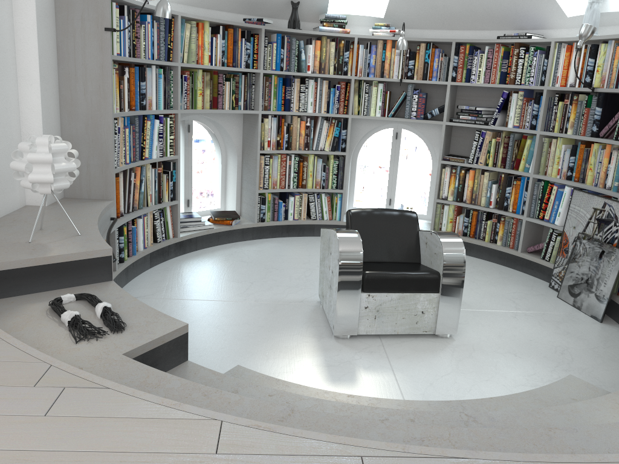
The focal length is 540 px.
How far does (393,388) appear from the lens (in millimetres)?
2861

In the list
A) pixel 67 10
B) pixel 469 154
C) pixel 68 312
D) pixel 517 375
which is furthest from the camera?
pixel 469 154

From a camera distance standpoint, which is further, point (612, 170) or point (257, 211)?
point (257, 211)

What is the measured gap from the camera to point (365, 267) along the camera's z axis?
3.47 metres

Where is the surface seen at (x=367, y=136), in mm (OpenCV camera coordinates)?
(637, -879, 5909)

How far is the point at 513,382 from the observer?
3.00 meters

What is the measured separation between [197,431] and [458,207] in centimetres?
449

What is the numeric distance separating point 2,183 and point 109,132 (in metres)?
0.76

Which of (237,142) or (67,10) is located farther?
(237,142)

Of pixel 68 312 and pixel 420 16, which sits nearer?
pixel 68 312

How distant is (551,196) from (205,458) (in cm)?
417

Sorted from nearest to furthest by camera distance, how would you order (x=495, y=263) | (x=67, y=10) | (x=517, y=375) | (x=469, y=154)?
(x=517, y=375), (x=67, y=10), (x=495, y=263), (x=469, y=154)

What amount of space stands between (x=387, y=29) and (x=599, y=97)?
2.05 m

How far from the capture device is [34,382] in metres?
1.50

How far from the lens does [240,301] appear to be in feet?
12.7

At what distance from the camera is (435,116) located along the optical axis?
5.55 metres

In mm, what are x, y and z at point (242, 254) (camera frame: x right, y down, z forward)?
(-621, 351, 4937)

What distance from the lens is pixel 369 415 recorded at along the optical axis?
202 centimetres

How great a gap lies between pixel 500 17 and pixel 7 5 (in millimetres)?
4043

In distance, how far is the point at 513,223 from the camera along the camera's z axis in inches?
196

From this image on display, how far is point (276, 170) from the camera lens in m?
5.37

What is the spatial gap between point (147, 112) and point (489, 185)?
3150 mm

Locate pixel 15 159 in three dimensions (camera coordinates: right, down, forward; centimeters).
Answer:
(-146, -28, 266)
